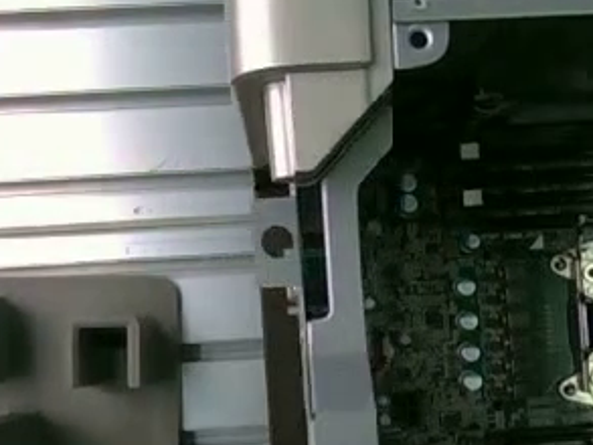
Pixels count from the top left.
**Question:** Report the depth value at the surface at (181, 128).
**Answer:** 38.4 centimetres.

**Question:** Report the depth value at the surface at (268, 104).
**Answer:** 22.2 centimetres.

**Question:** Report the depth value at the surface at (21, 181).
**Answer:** 38.1 centimetres.

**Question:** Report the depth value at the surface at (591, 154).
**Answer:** 36.1 centimetres.

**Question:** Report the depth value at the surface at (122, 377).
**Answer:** 35.3 centimetres.

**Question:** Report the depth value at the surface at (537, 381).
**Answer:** 34.6 centimetres.

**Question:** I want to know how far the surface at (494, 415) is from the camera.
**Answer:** 34.5 centimetres.

